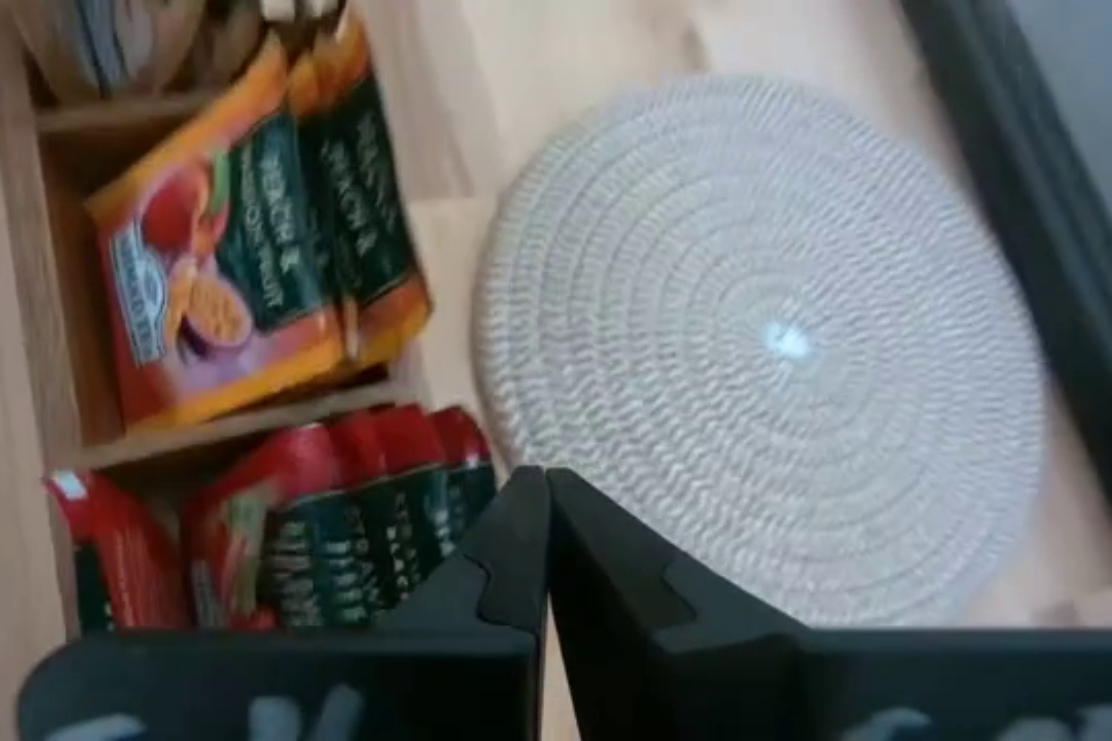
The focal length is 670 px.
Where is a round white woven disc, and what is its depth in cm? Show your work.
Pixel: (758, 340)
Opposite edges: (512, 194), (1039, 483)
Size in pixels = √((1039 - 512)² + (483 - 194)²) = 601 px
True size ≈ 19.9 cm
Depth = focal length · true size / size in pixels = 670 · 19.9 / 601 = 22.2 cm
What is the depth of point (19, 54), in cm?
14.9
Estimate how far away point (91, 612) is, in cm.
11.5
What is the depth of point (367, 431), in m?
0.122
